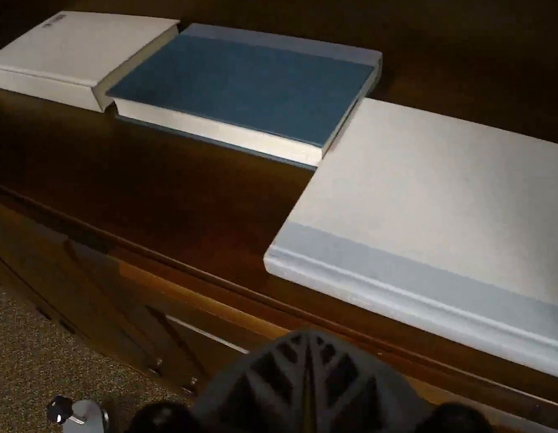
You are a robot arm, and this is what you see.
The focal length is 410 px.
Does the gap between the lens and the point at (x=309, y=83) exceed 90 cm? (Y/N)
N

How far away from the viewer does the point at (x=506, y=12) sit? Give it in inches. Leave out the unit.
12.7

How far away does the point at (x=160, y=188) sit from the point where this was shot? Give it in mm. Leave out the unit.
358

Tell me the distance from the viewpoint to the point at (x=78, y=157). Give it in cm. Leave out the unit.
40.0

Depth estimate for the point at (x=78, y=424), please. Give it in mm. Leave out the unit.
875

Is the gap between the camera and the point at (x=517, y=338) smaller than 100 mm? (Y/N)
N

